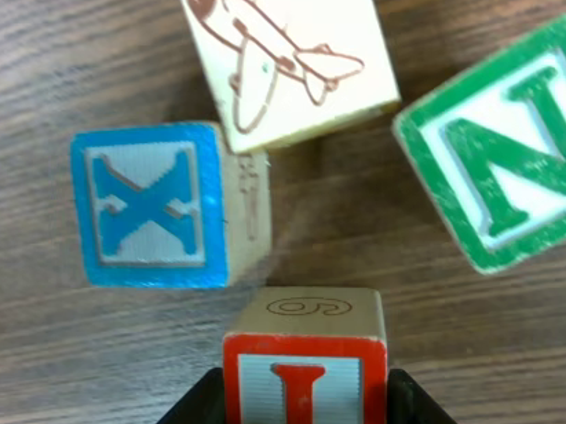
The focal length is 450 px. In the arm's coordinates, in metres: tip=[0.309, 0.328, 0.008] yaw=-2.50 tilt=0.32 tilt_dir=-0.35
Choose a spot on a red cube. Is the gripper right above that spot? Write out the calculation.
Red cube: at (303, 393)
Where the gripper would land: (307, 389)
Gap right in the image ≈ 0.002 m
Gap up in the image ≈ 0.006 m
Image right, in the arm's axes = (cos(yaw), sin(yaw)) = (cos(-2.50), sin(-2.50)) = (-0.801, -0.598)
Image up, in the arm's axes = (-sin(yaw), cos(yaw)) = (0.598, -0.801)
Move = gap right × image right + gap up × image up = 0.002 × (-0.801, -0.598) + 0.006 × (0.598, -0.801) = (0.002, -0.006) m
Goal = tip + move = (0.309, 0.328) + (0.002, -0.006) = (0.311, 0.322) m
Length of the move = √(0.002² + (-0.006)²) = 0.006 m
Lined up (within 0.02 m)? 0.006 < 0.02, so yes
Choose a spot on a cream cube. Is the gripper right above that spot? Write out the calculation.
Cream cube: at (284, 55)
Where the gripper would land: (307, 389)
Gap right in the image ≈ -0.002 m
Gap up in the image ≈ 0.065 m
Image right, in the arm's axes = (cos(yaw), sin(yaw)) = (cos(-2.50), sin(-2.50)) = (-0.801, -0.598)
Image up, in the arm's axes = (-sin(yaw), cos(yaw)) = (0.598, -0.801)
Move = gap right × image right + gap up × image up = -0.002 × (-0.801, -0.598) + 0.065 × (0.598, -0.801) = (0.040, -0.051) m
Goal = tip + move = (0.309, 0.328) + (0.040, -0.051) = (0.349, 0.277) m
Length of the move = √(0.040² + (-0.051)²) = 0.065 m
Lined up (within 0.02 m)? 0.065 ≥ 0.02, so no
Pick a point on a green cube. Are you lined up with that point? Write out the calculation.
Green cube: at (526, 145)
Where the gripper would land: (307, 389)
Gap right in the image ≈ 0.036 m
Gap up in the image ≈ 0.051 m
Image right, in the arm's axes = (cos(yaw), sin(yaw)) = (cos(-2.50), sin(-2.50)) = (-0.801, -0.598)
Image up, in the arm's axes = (-sin(yaw), cos(yaw)) = (0.598, -0.801)
Move = gap right × image right + gap up × image up = 0.036 × (-0.801, -0.598) + 0.051 × (0.598, -0.801) = (0.002, -0.062) m
Goal = tip + move = (0.309, 0.328) + (0.002, -0.062) = (0.311, 0.266) m
Length of the move = √(0.002² + (-0.062)²) = 0.062 m
Lined up (within 0.02 m)? 0.062 ≥ 0.02, so no
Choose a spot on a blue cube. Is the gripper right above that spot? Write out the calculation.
Blue cube: at (152, 208)
Where the gripper would land: (307, 389)
Gap right in the image ≈ -0.027 m
Gap up in the image ≈ 0.039 m
Image right, in the arm's axes = (cos(yaw), sin(yaw)) = (cos(-2.50), sin(-2.50)) = (-0.801, -0.598)
Image up, in the arm's axes = (-sin(yaw), cos(yaw)) = (0.598, -0.801)
Move = gap right × image right + gap up × image up = -0.027 × (-0.801, -0.598) + 0.039 × (0.598, -0.801) = (0.045, -0.015) m
Goal = tip + move = (0.309, 0.328) + (0.045, -0.015) = (0.354, 0.313) m
Length of the move = √(0.045² + (-0.015)²) = 0.047 m
Lined up (within 0.02 m)? 0.047 ≥ 0.02, so no
